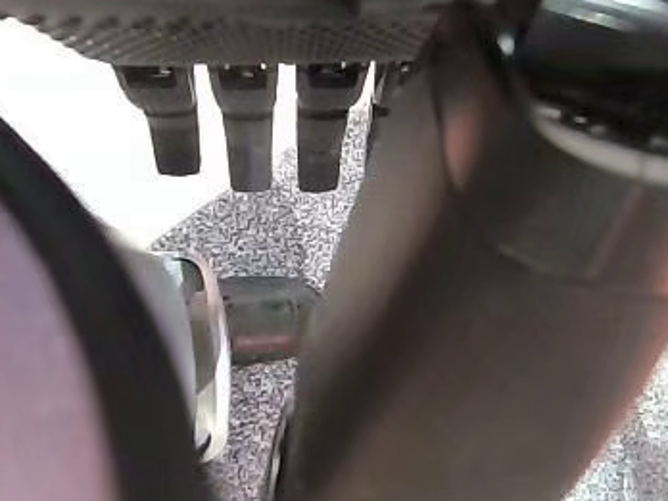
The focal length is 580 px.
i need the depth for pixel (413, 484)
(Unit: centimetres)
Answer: About 9.1 cm
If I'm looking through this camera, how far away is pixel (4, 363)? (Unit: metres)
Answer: About 0.093 m
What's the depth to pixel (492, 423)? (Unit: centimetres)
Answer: About 8.2 cm
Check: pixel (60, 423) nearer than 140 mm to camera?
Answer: Yep
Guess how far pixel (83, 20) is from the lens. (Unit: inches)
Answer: About 2.9 in
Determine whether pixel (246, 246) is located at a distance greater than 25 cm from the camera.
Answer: Yep
